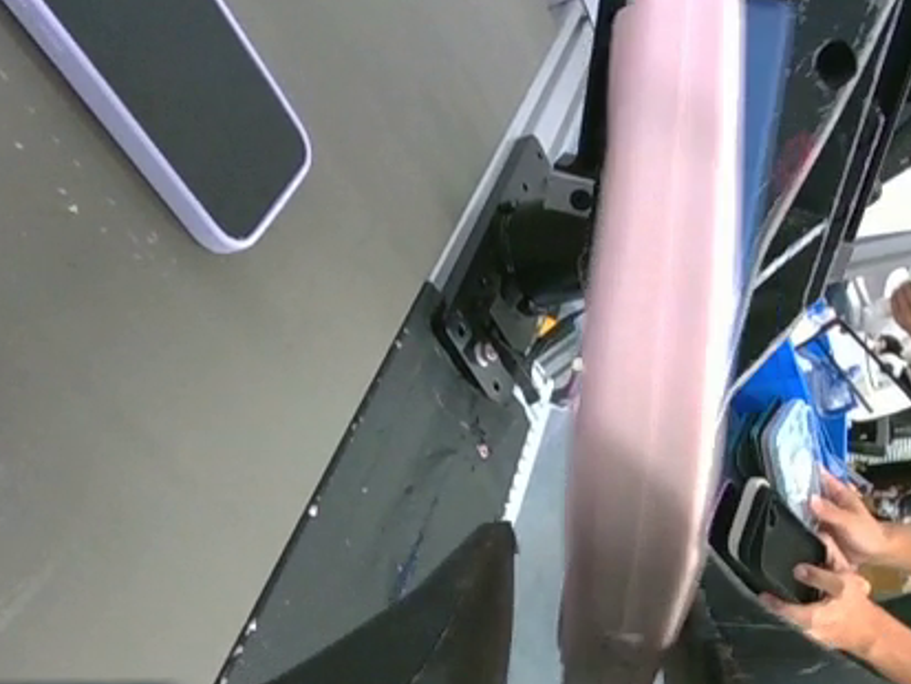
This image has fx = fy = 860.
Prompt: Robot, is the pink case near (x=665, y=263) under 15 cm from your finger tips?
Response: yes

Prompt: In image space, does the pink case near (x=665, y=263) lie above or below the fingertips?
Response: above

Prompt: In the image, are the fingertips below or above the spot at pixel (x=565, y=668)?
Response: above

